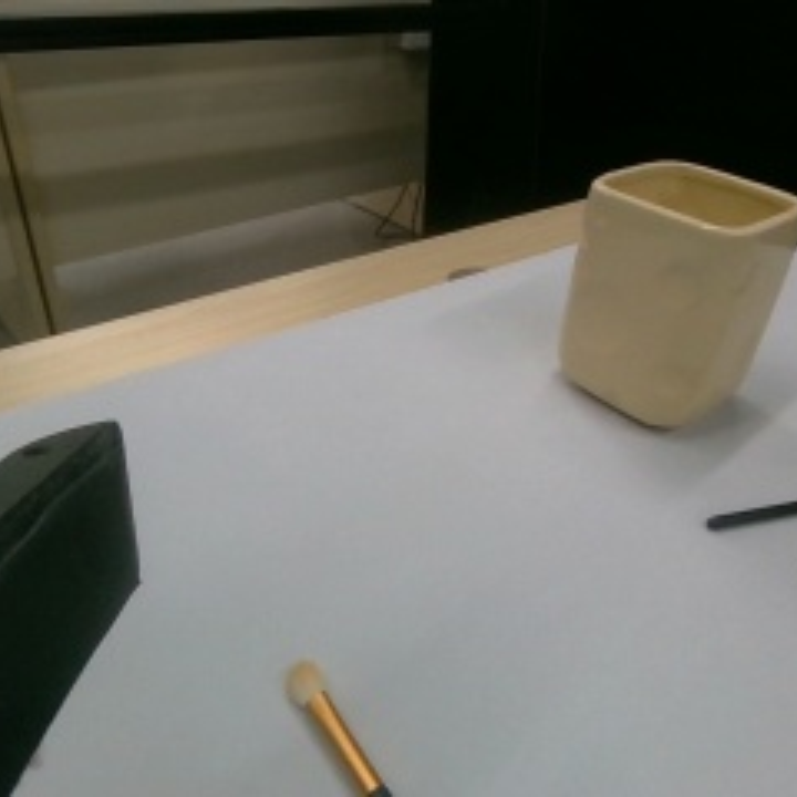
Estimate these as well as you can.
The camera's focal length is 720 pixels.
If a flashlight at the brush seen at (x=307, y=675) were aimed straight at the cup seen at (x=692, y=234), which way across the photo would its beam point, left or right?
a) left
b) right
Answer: b
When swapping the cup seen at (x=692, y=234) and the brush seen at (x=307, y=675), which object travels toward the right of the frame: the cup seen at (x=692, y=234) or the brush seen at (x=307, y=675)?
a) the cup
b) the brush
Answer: b
